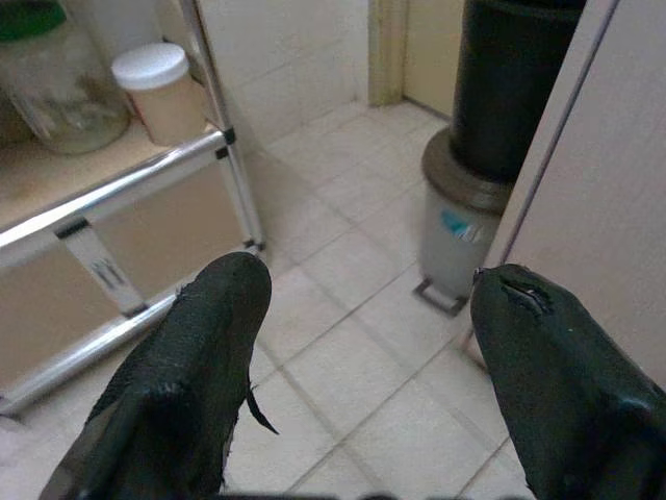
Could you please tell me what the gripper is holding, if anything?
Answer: Nothing, it is empty.
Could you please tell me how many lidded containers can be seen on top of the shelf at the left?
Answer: There are two lidded containers on the shelf.
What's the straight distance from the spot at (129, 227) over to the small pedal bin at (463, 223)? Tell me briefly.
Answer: It comes to 23.0 in.
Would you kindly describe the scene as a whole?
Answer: This is an indoor area with a pale tiled floor and a tiled wall. A metal-framed shelf with lidded containers stands on the left, and a grey pedal bin with a black cylindrical container on top of it is on the right. Two dark gripper fingers are in the foreground.
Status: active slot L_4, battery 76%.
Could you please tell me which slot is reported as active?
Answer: L_4
